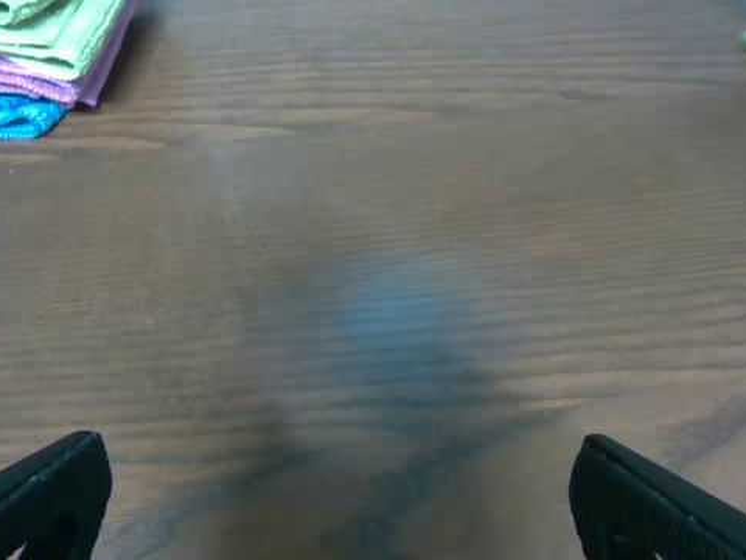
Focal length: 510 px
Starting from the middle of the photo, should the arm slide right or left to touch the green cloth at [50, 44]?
Left
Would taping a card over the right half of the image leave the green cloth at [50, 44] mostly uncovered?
Yes
